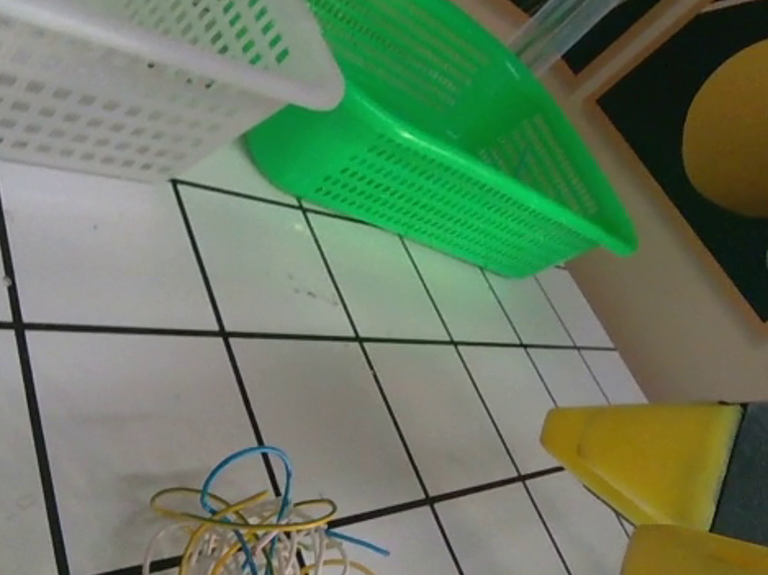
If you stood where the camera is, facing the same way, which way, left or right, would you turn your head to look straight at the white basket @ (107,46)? Left
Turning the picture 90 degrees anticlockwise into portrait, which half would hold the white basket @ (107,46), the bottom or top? Bottom
